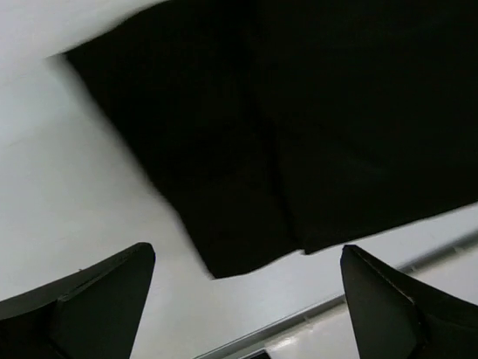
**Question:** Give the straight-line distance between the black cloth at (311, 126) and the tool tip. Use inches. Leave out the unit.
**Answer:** 4.8

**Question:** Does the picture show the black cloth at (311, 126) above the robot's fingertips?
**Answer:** yes

